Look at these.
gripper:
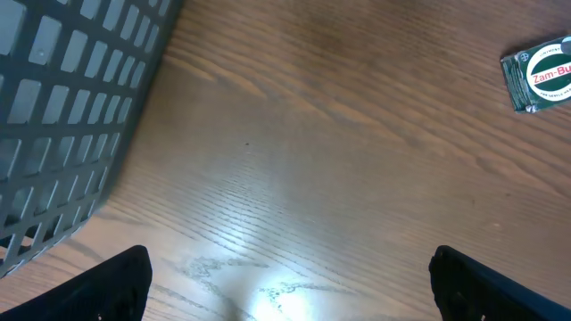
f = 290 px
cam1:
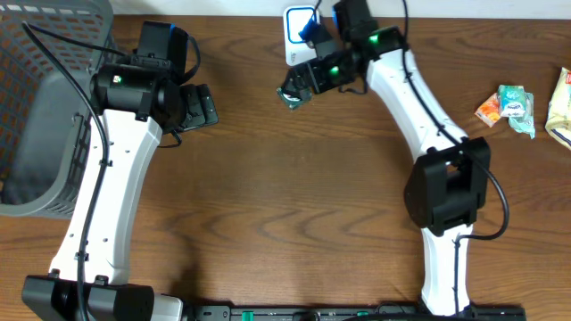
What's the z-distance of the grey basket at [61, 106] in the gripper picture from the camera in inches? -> 7.3
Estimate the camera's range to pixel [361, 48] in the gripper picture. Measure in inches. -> 12.3
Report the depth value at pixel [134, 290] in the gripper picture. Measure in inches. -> 3.4
